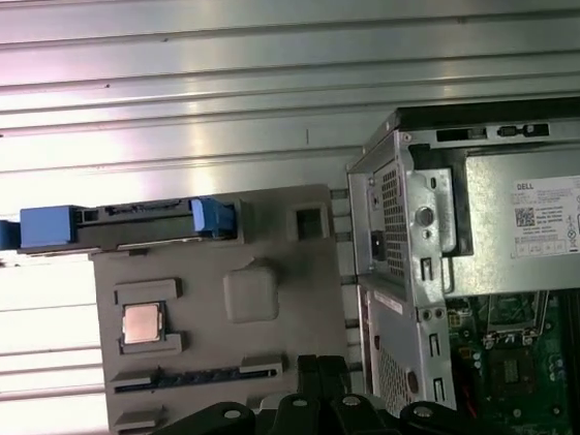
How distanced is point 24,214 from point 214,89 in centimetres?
21.7

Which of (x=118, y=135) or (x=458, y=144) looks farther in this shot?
(x=118, y=135)

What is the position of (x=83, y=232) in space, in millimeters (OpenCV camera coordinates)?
(-111, 8, 221)

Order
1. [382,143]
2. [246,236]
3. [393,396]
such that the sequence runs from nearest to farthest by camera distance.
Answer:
[382,143]
[393,396]
[246,236]

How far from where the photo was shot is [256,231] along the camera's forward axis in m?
0.37

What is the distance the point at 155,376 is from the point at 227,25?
32.6 cm

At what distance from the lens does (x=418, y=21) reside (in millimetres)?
391

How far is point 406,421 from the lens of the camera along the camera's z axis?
0.356ft

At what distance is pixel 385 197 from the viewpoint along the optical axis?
306mm

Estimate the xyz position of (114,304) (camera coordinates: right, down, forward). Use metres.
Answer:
(-0.156, 0.077, 0.363)

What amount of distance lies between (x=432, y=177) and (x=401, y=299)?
2.80 inches

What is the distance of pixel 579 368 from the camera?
0.36m

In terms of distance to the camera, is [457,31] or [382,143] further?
[457,31]

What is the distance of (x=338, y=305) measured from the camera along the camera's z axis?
370 millimetres

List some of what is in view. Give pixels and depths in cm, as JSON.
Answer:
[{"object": "chip", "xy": [142, 323], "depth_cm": 35.5}]

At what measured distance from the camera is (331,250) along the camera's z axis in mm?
373

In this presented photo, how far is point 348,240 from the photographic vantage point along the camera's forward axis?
1.237 ft

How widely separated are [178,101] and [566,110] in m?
0.31
